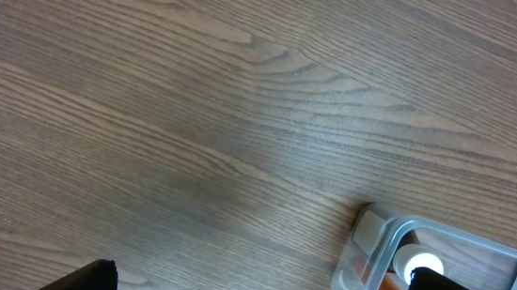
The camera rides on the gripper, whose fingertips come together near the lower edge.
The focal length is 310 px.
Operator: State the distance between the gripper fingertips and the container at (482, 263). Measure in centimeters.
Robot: 36.5 centimetres.
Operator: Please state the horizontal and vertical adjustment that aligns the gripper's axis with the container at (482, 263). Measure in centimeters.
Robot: 25.3 centimetres to the right, 17.7 centimetres down.
